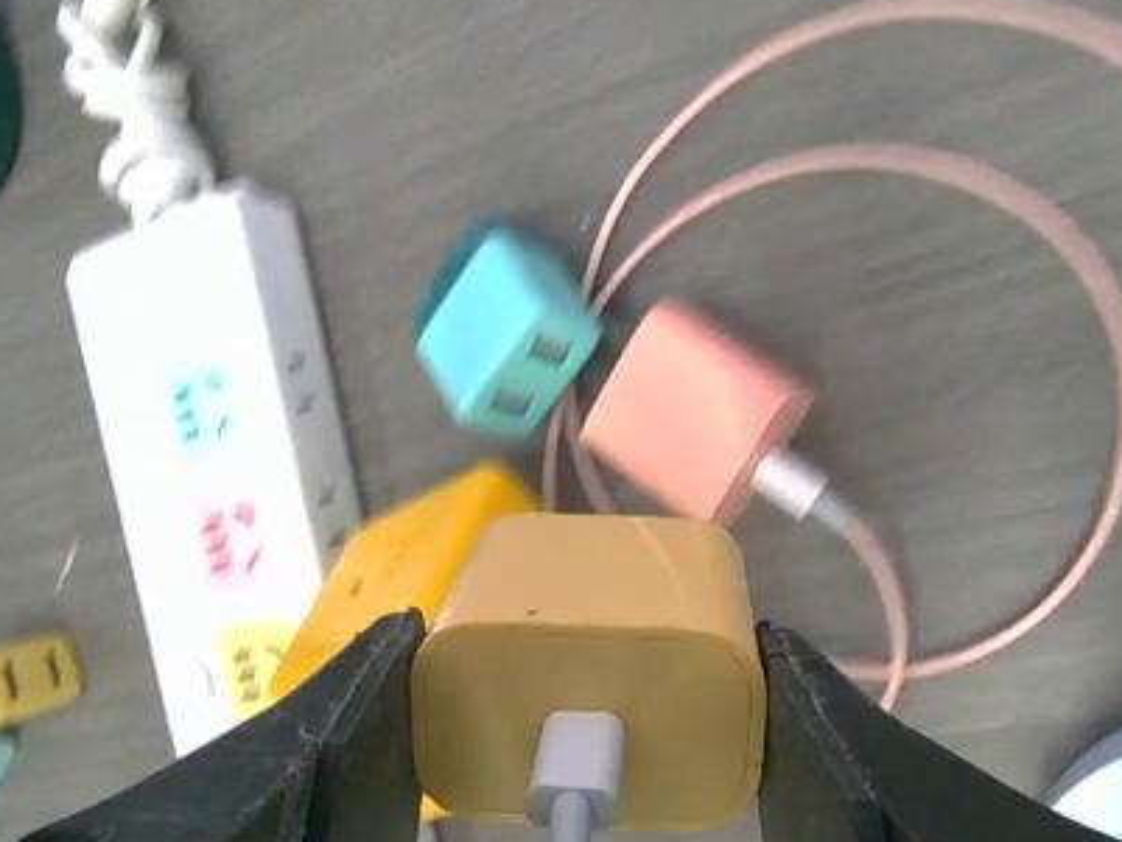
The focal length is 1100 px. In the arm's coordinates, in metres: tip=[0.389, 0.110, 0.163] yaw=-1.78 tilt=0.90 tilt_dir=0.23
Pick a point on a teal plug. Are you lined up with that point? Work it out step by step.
Teal plug: pixel (505, 328)
Going straight down, the gripper lands at: (596, 648)
Offset right in the picture ≈ -0.084 m
Offset up in the picture ≈ 0.053 m
Picture right, in the arm's axes = (cos(yaw), sin(yaw)) = (cos(-1.78), sin(-1.78)) = (-0.208, -0.978)
Picture up, in the arm's axes = (-sin(yaw), cos(yaw)) = (0.978, -0.208)
Move = offset right × picture right + offset up × picture up = -0.084 × (-0.208, -0.978) + 0.053 × (0.978, -0.208) = (0.069, 0.071) m
New position = tip + move = (0.389, 0.110) + (0.069, 0.071) = (0.458, 0.181) m
Length of the move = √(0.069² + 0.071²) = 0.099 m
Lined up (within 0.02 m)? 0.099 ≥ 0.02, so no
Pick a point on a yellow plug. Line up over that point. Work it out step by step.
Yellow plug: pixel (1, 686)
Going straight down, the gripper lands at: (596, 648)
Offset right in the picture ≈ -0.307 m
Offset up in the picture ≈ -0.067 m
Picture right, in the arm's axes = (cos(yaw), sin(yaw)) = (cos(-1.78), sin(-1.78)) = (-0.208, -0.978)
Picture up, in the arm's axes = (-sin(yaw), cos(yaw)) = (0.978, -0.208)
Move = offset right × picture right + offset up × picture up = -0.307 × (-0.208, -0.978) + (-0.067) × (0.978, -0.208) = (-0.002, 0.314) m
New position = tip + move = (0.389, 0.110) + (-0.002, 0.314) = (0.387, 0.424) m
Length of the move = √((-0.002)² + 0.314²) = 0.314 m
Lined up before the move (within 0.02 m)? 0.314 ≥ 0.02, so no
